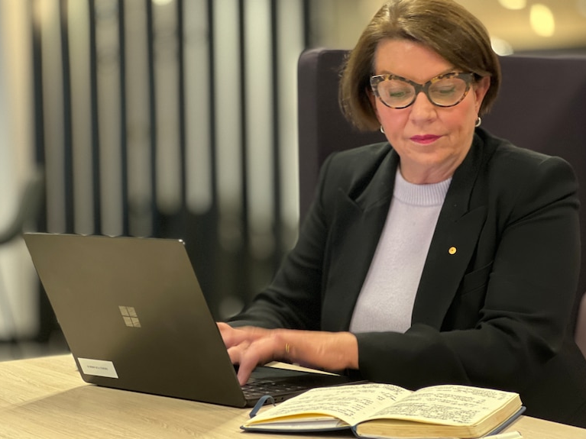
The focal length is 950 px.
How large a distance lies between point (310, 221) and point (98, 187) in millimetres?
2448

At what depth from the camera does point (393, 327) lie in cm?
169

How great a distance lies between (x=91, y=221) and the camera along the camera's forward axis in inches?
165

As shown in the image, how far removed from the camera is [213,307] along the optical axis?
14.4 feet

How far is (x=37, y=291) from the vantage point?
13.6 ft

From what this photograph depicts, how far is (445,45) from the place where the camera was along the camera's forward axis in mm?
1621

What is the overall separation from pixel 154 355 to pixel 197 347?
9 centimetres

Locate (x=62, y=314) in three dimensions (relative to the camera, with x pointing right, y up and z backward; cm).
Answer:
(-32, -13, -132)

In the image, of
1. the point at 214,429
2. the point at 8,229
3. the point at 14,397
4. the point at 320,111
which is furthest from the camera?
the point at 8,229

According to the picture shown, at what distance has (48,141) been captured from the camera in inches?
161

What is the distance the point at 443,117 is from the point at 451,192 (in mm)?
137

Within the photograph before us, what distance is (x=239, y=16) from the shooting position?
4.43 metres

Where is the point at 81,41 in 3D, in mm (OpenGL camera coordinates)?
(-908, 764, -4097)

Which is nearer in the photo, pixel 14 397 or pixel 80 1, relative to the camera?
pixel 14 397

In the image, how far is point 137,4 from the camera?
4.19 m

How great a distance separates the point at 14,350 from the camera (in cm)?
408

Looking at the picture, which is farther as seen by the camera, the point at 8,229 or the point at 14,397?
the point at 8,229

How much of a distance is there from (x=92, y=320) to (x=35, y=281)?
298cm

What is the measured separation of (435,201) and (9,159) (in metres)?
2.83

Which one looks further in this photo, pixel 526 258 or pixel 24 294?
pixel 24 294

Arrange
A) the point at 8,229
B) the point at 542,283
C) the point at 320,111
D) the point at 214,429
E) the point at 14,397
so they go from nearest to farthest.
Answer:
the point at 214,429 → the point at 14,397 → the point at 542,283 → the point at 320,111 → the point at 8,229

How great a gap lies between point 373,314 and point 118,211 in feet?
8.78

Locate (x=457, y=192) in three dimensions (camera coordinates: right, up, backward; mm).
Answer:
(289, 47, -1675)
